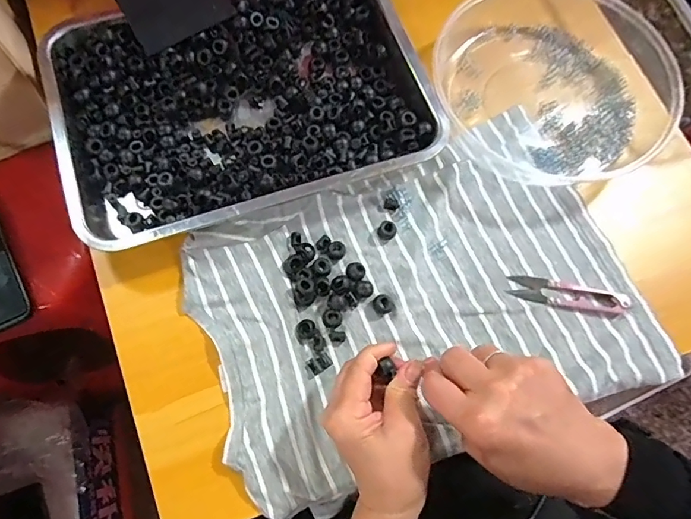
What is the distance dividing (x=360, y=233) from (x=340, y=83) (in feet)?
0.513

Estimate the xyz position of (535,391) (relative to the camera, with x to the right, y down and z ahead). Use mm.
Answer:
(119, 86, 302)

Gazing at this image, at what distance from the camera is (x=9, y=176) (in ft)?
1.650

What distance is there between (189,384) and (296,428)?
0.112 meters

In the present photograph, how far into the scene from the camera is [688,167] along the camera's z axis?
51.1 centimetres

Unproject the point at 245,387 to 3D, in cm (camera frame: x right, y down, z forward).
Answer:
(-8.7, 11.1, 37.4)

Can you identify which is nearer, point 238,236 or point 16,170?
point 238,236

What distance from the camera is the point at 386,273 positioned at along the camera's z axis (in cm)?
42.7

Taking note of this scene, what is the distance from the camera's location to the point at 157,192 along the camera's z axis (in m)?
0.412

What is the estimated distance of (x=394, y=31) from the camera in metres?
0.478

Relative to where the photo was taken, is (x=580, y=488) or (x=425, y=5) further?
(x=425, y=5)

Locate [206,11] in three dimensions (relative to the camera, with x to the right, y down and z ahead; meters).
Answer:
(-0.151, -0.262, 0.494)

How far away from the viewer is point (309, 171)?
41.5 centimetres

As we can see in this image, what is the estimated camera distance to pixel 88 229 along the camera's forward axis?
37.4 cm

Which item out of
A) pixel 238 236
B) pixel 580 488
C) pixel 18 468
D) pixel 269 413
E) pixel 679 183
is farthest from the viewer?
pixel 18 468

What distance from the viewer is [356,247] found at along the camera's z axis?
43.2 centimetres

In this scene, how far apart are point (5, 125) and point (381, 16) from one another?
0.425m

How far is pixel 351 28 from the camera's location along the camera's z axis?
50.0 centimetres

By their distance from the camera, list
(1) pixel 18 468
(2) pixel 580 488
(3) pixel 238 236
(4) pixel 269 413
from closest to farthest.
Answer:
(2) pixel 580 488, (4) pixel 269 413, (3) pixel 238 236, (1) pixel 18 468

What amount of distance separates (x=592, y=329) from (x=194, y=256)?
366mm

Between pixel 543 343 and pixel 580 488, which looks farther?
pixel 543 343

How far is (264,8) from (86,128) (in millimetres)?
226

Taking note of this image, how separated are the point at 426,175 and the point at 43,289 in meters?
0.430
